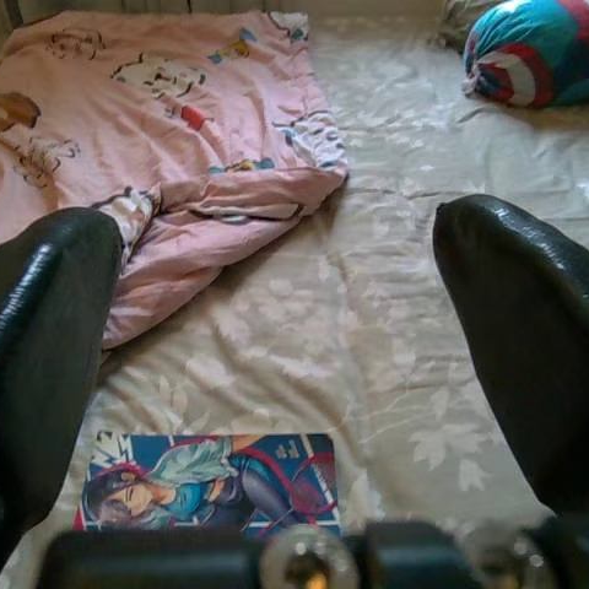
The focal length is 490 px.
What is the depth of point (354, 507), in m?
0.29
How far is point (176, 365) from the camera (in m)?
0.37
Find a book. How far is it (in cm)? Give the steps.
Position in the image: (212, 481)
Endpoints: (84, 482), (337, 485)
Apparent span = √((337 − 84)² + (485 − 482)²) = 253 px
Real span ≈ 15.2 cm
Distance from the camera = focal length × real span ÷ apparent span = 490 × 15.2 ÷ 253 = 29.4 cm
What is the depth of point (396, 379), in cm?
36.7
